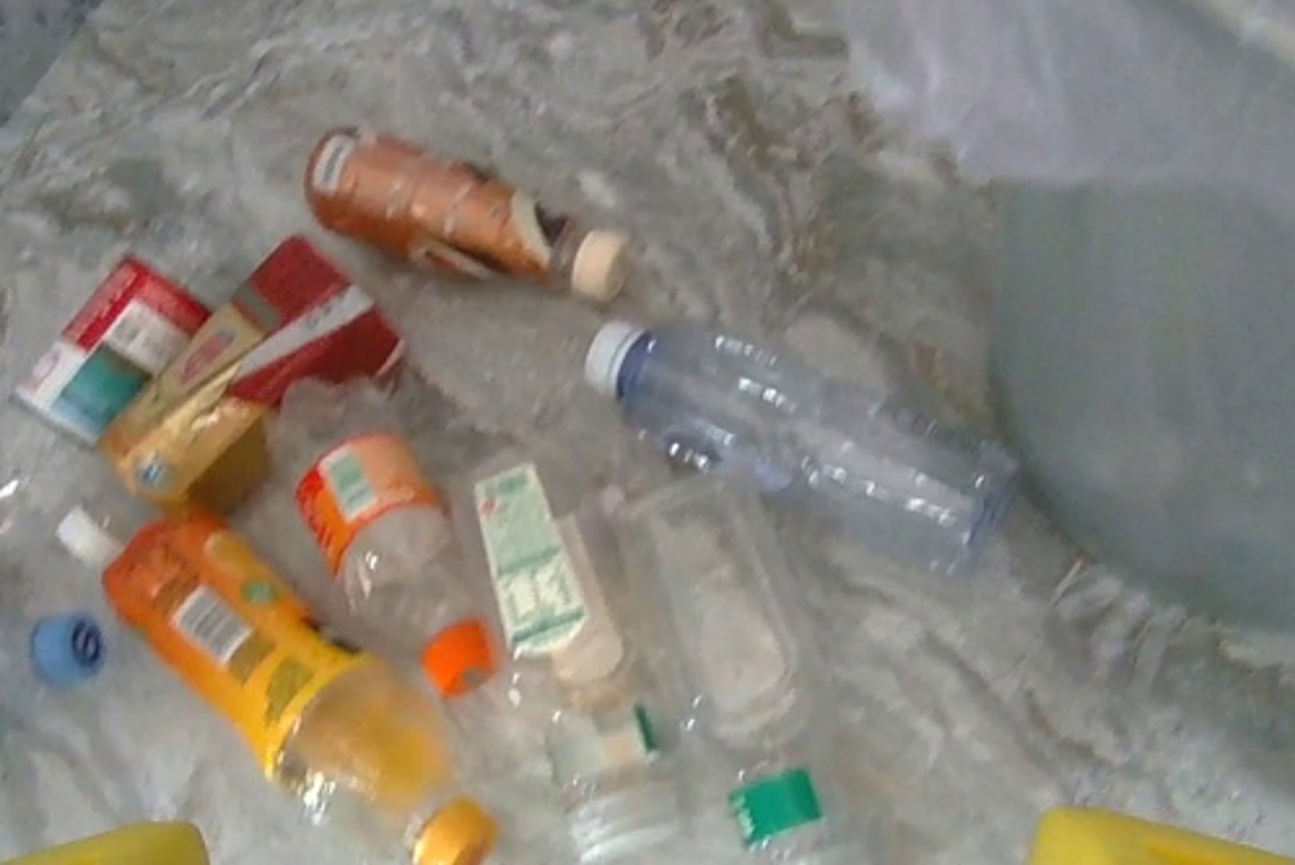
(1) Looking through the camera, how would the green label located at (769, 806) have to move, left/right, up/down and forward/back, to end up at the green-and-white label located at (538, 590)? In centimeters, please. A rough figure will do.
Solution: 8 centimetres left, then 7 centimetres up, then 4 centimetres forward.
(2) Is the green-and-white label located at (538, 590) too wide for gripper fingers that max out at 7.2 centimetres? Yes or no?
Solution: No.
